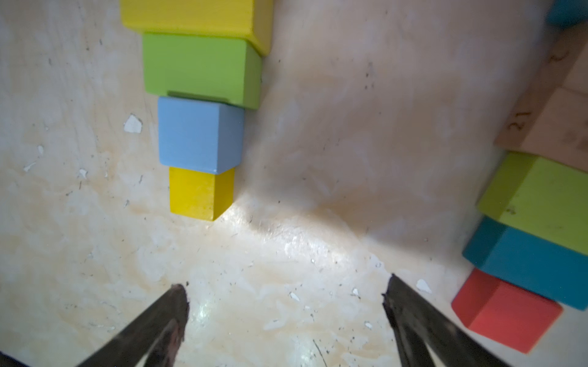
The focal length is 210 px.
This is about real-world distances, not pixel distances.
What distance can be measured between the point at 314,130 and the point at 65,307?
0.25 m

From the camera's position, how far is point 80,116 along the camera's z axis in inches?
5.36

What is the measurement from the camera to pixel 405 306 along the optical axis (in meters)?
0.08

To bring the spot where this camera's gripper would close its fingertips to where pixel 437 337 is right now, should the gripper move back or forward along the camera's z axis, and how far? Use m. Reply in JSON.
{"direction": "back", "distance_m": 0.028}

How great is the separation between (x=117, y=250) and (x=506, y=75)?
25.4cm

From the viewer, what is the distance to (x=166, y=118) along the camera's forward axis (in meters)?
0.09

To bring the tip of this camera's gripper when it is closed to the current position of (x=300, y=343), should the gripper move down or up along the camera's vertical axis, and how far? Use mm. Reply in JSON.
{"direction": "down", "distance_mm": 58}

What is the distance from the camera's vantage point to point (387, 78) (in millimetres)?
102

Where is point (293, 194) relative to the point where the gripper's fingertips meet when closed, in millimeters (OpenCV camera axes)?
(3, -41, 27)

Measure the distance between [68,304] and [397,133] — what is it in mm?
283

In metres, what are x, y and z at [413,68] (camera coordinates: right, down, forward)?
(0.061, -0.049, 0.099)

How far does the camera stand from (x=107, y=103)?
0.429 feet

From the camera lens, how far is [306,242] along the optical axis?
0.13 metres

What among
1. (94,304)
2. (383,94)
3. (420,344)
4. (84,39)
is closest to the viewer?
(420,344)

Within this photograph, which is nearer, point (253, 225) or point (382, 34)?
point (382, 34)

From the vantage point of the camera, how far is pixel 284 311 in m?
0.14

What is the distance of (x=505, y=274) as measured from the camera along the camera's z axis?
0.10m

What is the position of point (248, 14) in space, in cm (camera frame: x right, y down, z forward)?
(-1.5, -5.9, 8.0)

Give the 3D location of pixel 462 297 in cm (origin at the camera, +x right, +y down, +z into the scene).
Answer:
(9.8, 6.3, 11.5)

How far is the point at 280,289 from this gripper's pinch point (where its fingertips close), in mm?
47

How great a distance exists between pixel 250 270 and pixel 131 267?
9.5cm

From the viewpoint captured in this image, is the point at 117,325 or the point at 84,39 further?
the point at 117,325

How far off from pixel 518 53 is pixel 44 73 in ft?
0.87

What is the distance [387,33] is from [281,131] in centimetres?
6.7

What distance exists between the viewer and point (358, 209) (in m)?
0.12

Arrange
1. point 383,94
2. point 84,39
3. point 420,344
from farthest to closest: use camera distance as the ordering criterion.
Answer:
point 84,39 → point 383,94 → point 420,344

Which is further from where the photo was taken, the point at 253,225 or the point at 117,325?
the point at 117,325
